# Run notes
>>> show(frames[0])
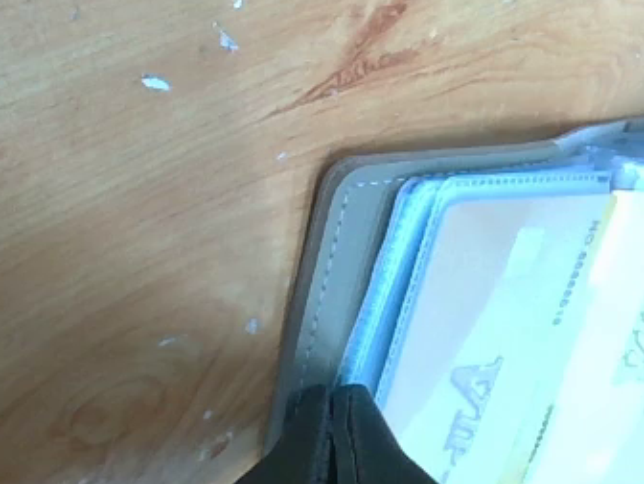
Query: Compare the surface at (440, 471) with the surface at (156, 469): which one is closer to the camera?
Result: The surface at (156, 469)
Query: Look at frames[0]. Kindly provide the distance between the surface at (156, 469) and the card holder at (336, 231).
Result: 0.047 m
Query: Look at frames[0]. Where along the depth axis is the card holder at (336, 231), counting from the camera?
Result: 0.131 m
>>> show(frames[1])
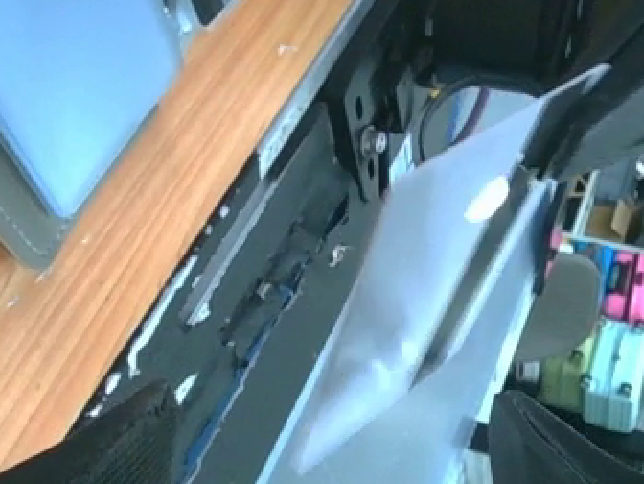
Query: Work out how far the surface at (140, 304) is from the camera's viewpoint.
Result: 0.251 m
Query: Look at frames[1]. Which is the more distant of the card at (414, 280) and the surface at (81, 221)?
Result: The surface at (81, 221)
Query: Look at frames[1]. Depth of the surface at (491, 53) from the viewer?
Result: 0.372 m
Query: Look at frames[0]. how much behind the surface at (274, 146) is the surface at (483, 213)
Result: 0.029 m
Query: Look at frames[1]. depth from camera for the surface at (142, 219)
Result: 0.243 m
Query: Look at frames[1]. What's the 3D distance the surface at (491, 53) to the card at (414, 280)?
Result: 0.246 m
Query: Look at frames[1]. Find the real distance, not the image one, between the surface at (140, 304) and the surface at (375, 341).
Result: 0.116 m
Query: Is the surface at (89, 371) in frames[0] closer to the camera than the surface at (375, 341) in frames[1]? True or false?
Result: True
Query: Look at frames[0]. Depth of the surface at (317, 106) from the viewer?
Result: 0.121 m
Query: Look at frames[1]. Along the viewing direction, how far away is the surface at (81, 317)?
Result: 0.227 m
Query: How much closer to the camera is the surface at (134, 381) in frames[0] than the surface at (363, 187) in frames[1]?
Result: 0.255 m
